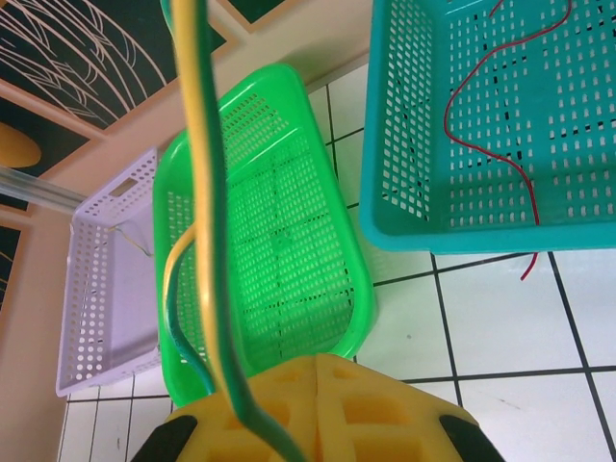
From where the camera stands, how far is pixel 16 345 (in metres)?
0.723

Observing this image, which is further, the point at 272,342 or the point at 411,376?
the point at 272,342

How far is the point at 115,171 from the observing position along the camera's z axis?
78.9 cm

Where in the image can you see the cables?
[204, 192]

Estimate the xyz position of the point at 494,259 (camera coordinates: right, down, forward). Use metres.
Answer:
(0.173, 0.023, 0.350)

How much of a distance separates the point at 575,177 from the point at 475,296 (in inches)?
5.28

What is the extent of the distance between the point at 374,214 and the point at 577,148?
0.193m

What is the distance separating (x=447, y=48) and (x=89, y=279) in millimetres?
676

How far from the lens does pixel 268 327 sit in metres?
0.475

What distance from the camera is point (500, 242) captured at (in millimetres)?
254

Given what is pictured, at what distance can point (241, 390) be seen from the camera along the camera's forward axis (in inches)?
2.18

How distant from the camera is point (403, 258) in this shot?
401 mm

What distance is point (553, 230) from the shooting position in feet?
0.777

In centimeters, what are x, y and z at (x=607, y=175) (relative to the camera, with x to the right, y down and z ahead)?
(25.3, -5.0, 31.7)

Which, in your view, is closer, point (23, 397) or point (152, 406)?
point (152, 406)

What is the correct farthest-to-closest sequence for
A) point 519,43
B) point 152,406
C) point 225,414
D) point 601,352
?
1. point 152,406
2. point 519,43
3. point 601,352
4. point 225,414

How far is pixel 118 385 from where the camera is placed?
2.041ft

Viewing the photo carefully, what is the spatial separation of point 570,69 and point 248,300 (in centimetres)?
43.3
